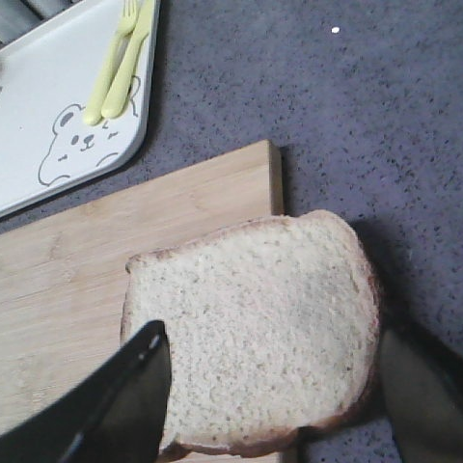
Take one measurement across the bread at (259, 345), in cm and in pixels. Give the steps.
Actual span ≈ 10.8 cm
Edges: (223, 228), (290, 444)
Apparent span = √((290 - 223)² + (444 - 228)²) = 226 px
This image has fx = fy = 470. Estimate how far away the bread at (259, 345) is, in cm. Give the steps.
Depth = focal length · actual span / apparent span = 470 · 10.8 / 226 = 22.5 cm
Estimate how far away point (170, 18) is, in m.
0.45
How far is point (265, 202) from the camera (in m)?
0.27
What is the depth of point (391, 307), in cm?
22.3
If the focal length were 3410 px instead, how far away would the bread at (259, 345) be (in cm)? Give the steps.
Depth = focal length · actual span / apparent span = 3410 · 10.8 / 226 = 163.0 cm
